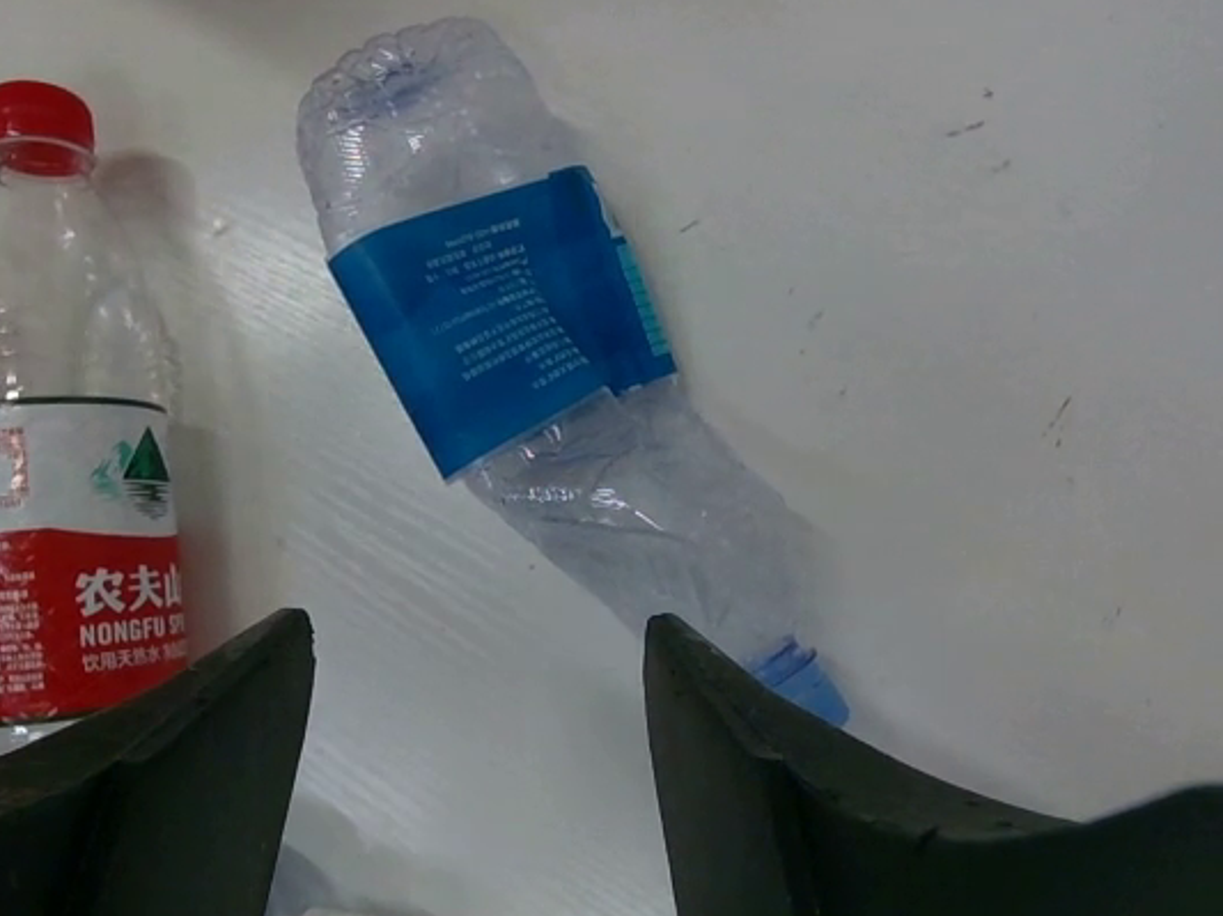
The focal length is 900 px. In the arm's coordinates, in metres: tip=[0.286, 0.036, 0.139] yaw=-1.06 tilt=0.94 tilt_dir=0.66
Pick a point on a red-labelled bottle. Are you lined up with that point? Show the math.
Red-labelled bottle: at (58, 356)
Where the gripper would land if lowered straight down: (574, 603)
Error right in the picture ≈ -0.141 m
Error up in the picture ≈ 0.069 m
Picture right, in the arm's axes = (cos(yaw), sin(yaw)) = (cos(-1.06), sin(-1.06)) = (0.489, -0.872)
Picture up, in the arm's axes = (-sin(yaw), cos(yaw)) = (0.872, 0.489)
Move = error right · picture right + error up · picture up = -0.141 · (0.489, -0.872) + 0.069 · (0.872, 0.489) = (-0.009, 0.157) m
Target = tip + move = (0.286, 0.036) + (-0.009, 0.157) = (0.277, 0.193) m
Distance to move = √((-0.009)² + 0.157²) = 0.157 m
Lined up (within 0.02 m)? 0.157 ≥ 0.02, so no
